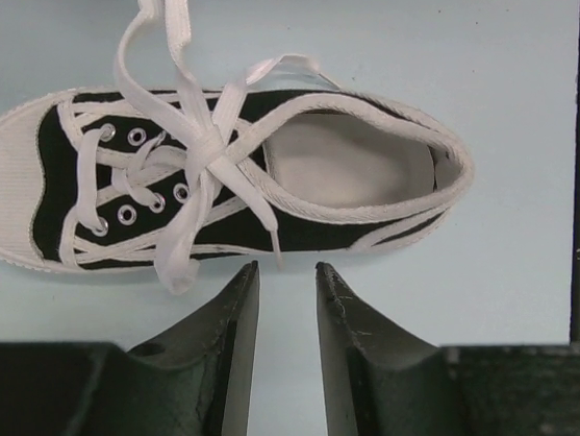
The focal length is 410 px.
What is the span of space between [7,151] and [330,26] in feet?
0.60

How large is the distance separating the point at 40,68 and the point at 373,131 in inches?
7.47

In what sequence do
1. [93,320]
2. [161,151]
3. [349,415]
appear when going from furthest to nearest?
[93,320] > [161,151] > [349,415]

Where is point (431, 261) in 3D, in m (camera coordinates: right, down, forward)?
(0.083, 0.025, 0.238)

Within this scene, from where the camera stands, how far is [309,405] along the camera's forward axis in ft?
0.76

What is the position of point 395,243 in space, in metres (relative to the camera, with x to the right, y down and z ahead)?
(0.050, 0.012, 0.193)

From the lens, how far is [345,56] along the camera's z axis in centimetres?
23.8

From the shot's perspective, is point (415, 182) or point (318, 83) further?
point (318, 83)

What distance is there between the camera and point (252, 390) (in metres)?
0.23

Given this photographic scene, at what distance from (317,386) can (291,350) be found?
26 millimetres

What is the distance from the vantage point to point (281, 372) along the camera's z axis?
9.15 inches

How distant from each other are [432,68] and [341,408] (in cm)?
21.7

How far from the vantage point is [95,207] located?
172 millimetres

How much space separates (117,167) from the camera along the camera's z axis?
7.16 inches

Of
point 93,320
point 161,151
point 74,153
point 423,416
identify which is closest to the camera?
point 423,416

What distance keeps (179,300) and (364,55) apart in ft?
0.58

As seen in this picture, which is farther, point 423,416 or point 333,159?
point 333,159

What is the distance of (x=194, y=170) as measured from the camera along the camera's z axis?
147mm

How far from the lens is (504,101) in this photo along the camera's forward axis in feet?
0.79

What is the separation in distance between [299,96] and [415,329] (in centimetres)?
15.0

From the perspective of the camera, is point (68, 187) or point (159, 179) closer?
point (159, 179)

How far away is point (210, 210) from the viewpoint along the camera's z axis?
0.490 feet

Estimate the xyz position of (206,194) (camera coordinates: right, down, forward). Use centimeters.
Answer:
(-3.0, -0.8, 14.7)
